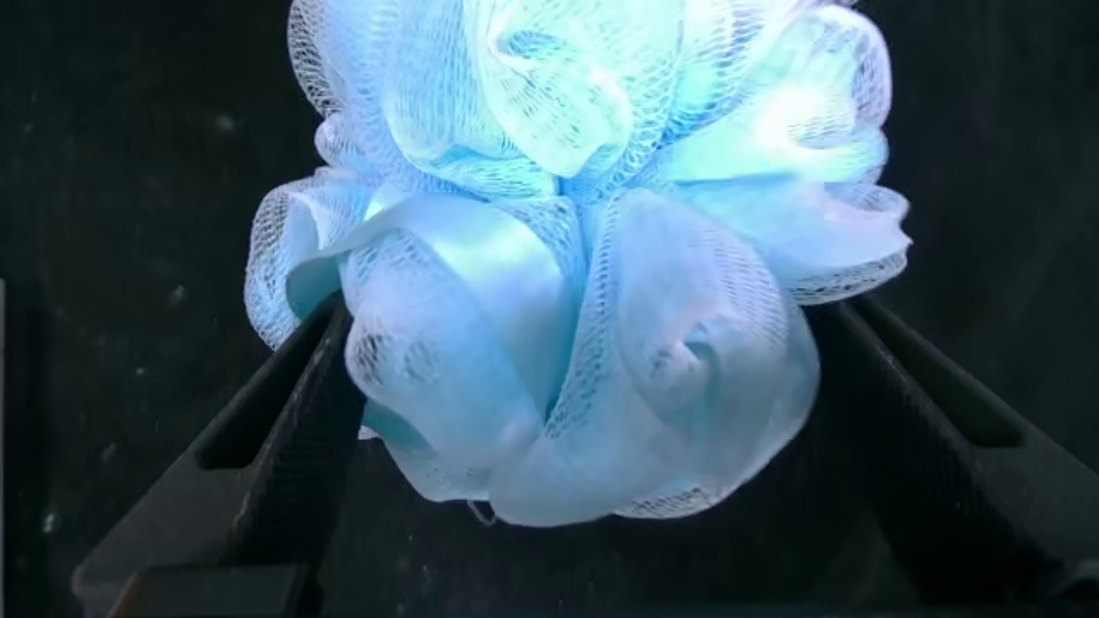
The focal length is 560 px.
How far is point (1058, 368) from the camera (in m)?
0.22
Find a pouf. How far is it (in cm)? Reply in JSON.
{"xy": [569, 256], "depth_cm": 8.2}
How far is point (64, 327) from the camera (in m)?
0.14
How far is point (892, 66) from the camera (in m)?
0.22
